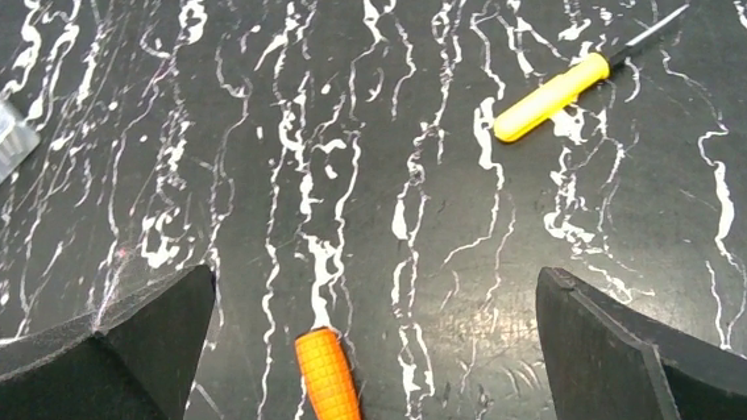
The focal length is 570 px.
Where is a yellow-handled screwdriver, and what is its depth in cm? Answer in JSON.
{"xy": [560, 90], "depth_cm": 36.7}
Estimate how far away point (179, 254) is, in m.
0.414
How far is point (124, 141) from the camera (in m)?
0.459
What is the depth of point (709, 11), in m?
0.377
